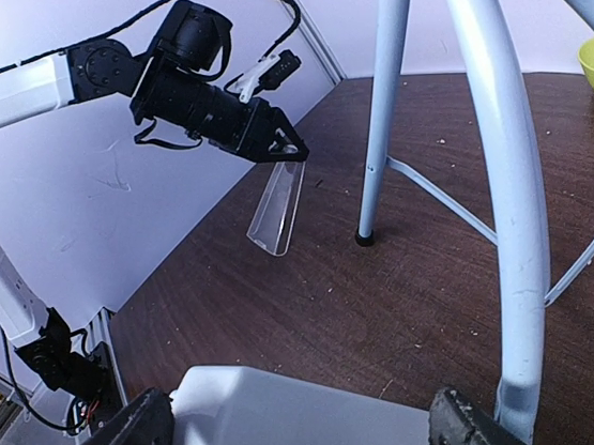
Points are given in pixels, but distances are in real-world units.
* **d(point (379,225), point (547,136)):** 8.8 in
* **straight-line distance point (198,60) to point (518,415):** 14.6 in
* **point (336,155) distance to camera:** 21.7 in
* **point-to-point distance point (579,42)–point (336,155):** 15.9 in
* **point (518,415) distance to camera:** 3.5 in
